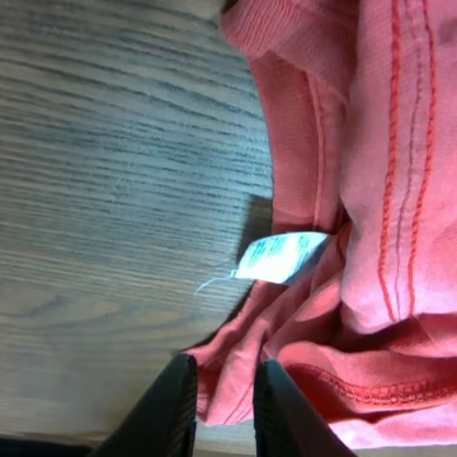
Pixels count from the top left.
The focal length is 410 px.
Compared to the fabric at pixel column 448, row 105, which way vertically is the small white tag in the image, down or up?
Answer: down
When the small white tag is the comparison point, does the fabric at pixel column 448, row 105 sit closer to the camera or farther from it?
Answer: closer
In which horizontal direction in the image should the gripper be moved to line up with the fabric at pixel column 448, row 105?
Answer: right
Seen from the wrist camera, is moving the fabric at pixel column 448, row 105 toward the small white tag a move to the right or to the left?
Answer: left
